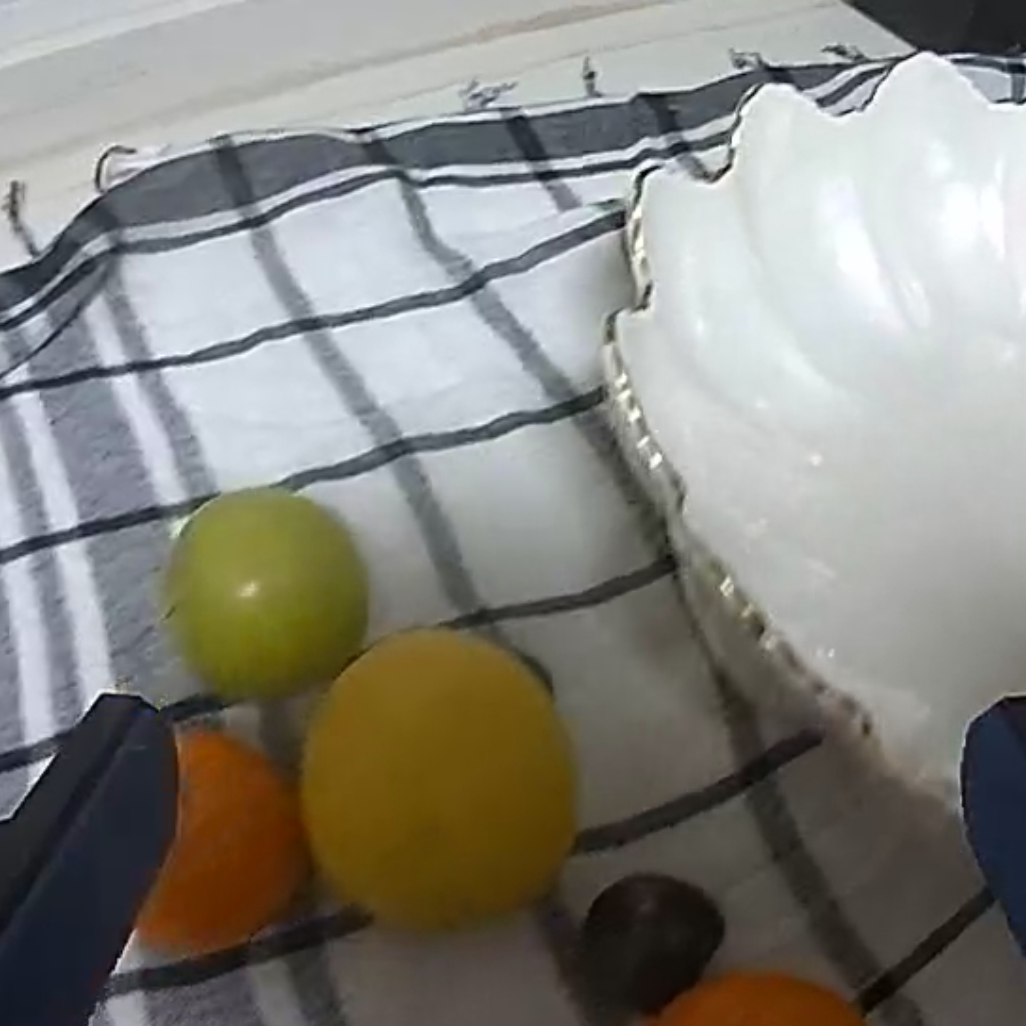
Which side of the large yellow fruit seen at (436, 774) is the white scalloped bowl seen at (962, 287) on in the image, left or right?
Right.

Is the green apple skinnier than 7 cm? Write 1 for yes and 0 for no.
1

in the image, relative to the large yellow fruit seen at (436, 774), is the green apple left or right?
Left.

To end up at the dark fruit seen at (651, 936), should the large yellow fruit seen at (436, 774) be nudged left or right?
Right.

